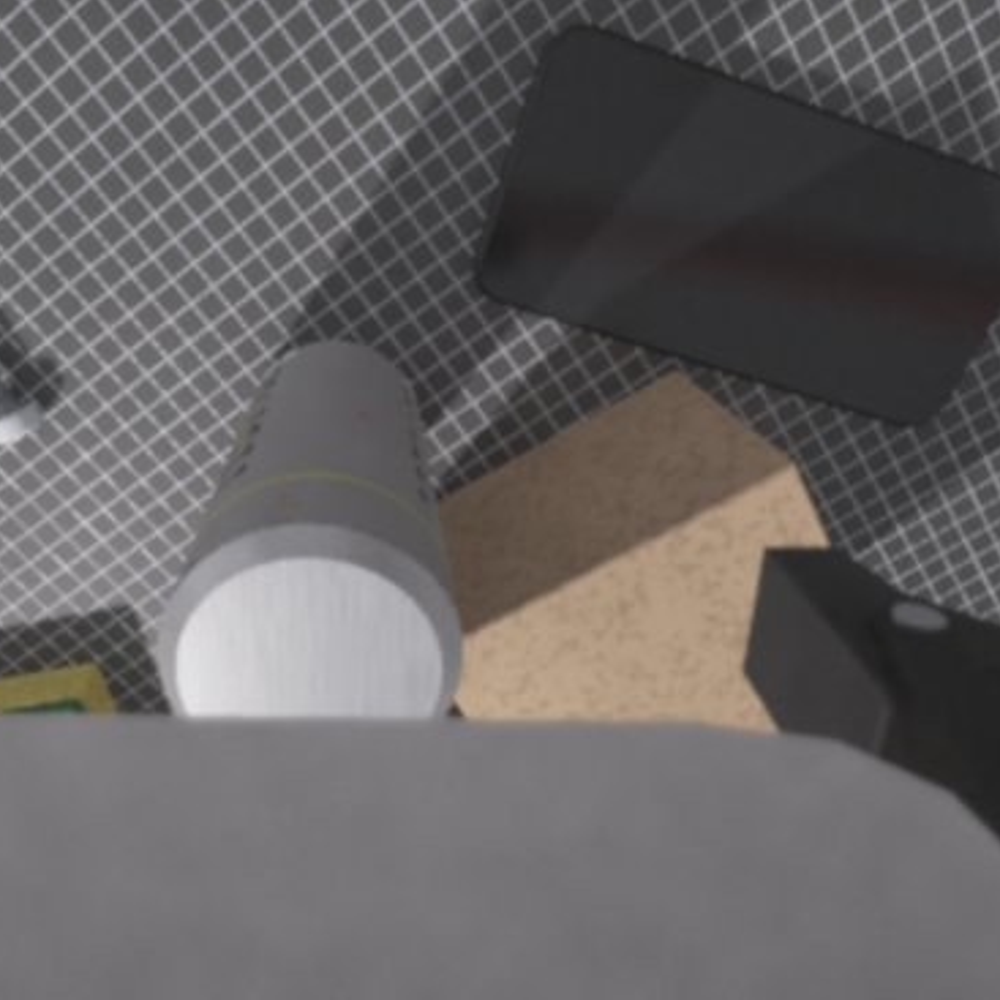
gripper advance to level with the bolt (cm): 14.4
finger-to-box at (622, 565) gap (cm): 10.9
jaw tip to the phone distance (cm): 19.2
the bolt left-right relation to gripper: left
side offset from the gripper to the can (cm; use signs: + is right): -0.6
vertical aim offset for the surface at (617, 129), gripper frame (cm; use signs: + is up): 5.7
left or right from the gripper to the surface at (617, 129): right
